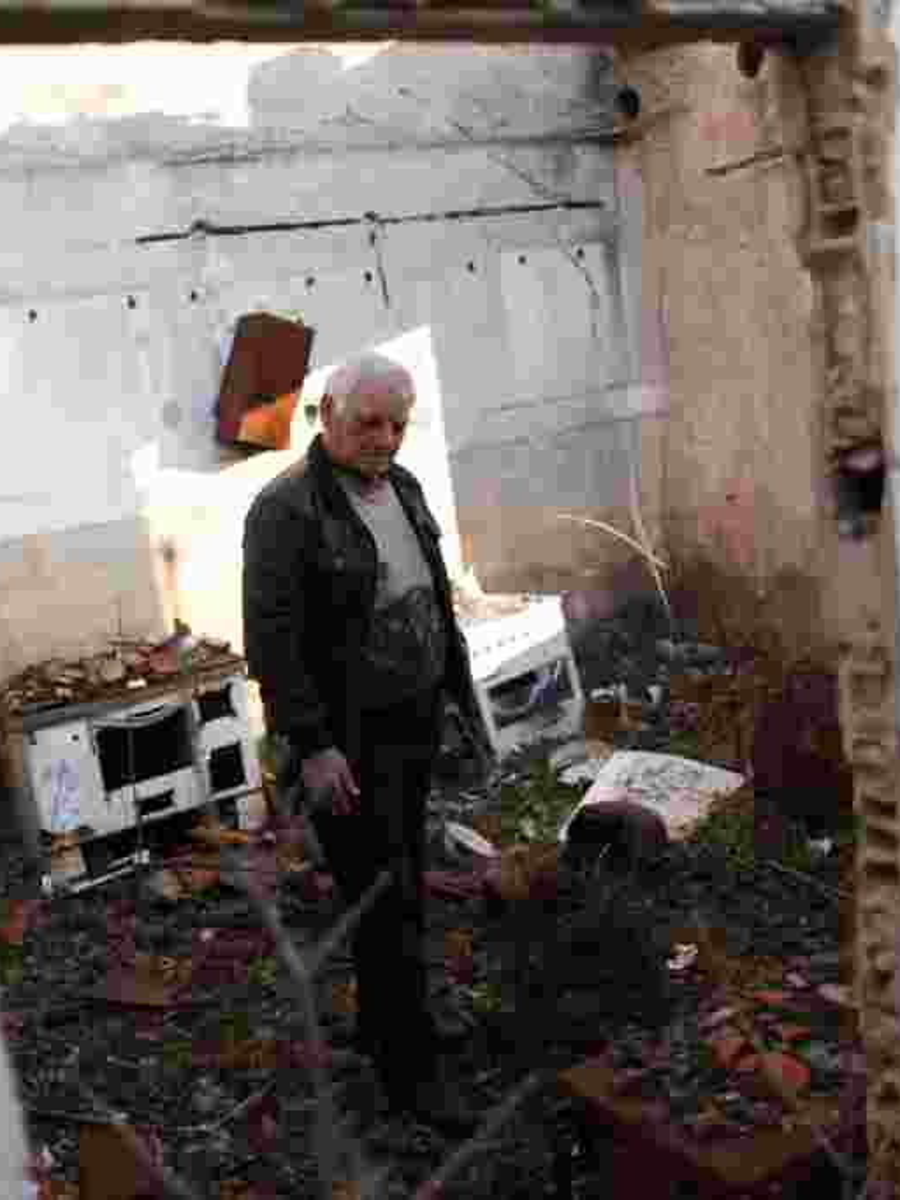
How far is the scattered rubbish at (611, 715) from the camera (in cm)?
675.8
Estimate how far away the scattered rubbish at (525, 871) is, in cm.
472.3
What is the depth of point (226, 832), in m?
5.895
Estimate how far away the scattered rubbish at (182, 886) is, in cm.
548.8
